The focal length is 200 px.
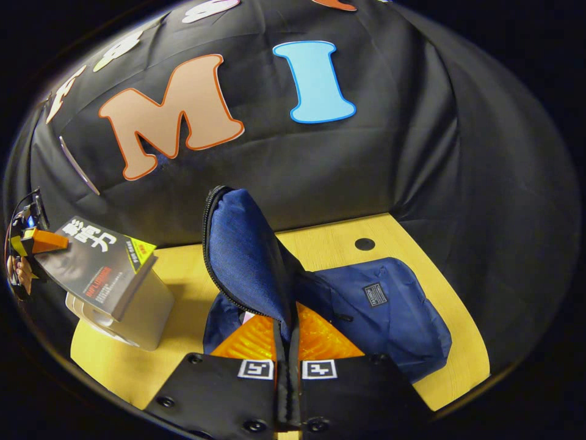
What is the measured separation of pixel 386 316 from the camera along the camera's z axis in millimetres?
258

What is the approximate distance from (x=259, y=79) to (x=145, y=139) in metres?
0.340

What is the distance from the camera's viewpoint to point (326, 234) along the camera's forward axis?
1.907 ft

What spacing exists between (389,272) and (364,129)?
387mm

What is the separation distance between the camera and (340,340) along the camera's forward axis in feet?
0.272

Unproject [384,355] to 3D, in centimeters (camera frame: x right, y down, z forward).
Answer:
(4.1, 6.8, 5.8)

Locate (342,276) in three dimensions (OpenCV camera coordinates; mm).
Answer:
(101, 129, 370)

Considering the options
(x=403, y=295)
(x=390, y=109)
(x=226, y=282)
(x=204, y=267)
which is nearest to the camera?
(x=226, y=282)

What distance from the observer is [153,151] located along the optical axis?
39.3 centimetres

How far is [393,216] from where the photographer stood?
62.0cm

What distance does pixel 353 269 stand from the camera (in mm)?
379

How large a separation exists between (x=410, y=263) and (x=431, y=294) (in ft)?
0.382

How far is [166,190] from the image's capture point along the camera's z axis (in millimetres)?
483

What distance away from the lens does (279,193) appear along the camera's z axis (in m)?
0.534

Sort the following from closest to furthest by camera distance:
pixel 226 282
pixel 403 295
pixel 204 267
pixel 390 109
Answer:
pixel 226 282
pixel 403 295
pixel 390 109
pixel 204 267

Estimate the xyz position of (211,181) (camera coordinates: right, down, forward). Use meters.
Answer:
(-0.221, -0.121, 0.488)

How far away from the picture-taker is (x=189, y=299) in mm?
424

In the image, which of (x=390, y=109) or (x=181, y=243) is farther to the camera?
(x=181, y=243)

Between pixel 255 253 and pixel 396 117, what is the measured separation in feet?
1.743

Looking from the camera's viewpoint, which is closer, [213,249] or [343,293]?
[213,249]

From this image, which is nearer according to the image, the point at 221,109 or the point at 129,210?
the point at 221,109

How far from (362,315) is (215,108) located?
1.857 feet

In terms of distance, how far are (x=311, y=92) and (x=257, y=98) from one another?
0.123m
